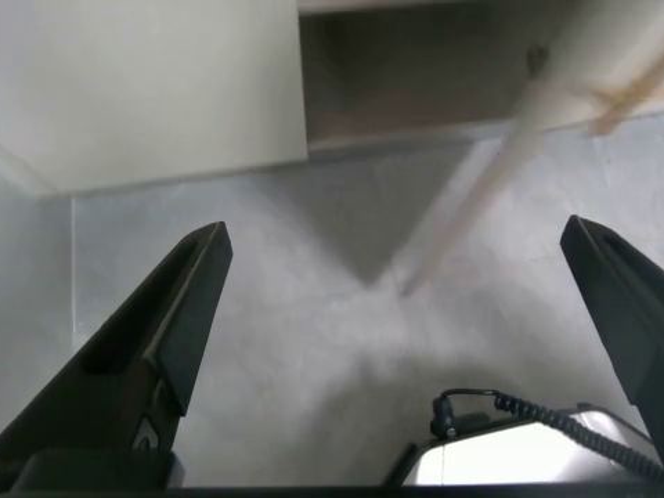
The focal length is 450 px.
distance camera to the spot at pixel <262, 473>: 70.0 cm
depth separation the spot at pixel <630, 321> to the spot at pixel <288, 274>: 68.9 cm
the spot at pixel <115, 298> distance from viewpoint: 76.4 cm
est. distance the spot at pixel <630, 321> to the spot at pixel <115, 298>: 79.2 cm
